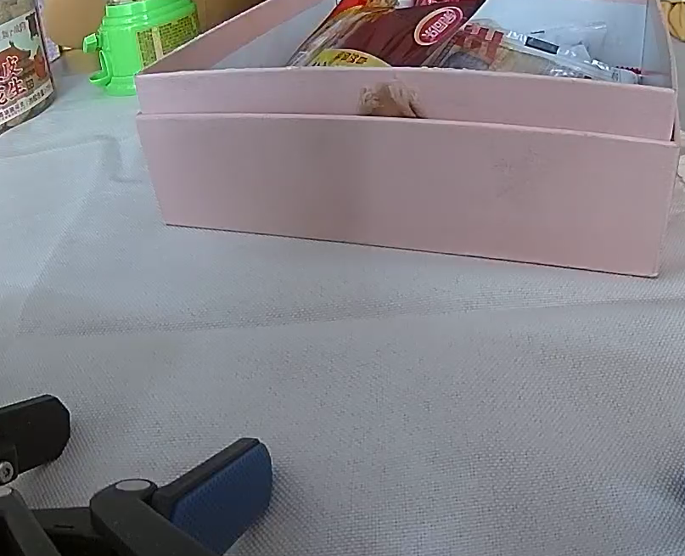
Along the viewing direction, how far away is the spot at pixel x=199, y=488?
~104 millimeters
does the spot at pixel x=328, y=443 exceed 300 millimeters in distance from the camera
Nope
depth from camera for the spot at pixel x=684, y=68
~570 millimeters
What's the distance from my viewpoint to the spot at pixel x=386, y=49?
~237 millimeters
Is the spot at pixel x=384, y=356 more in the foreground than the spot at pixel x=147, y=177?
Yep
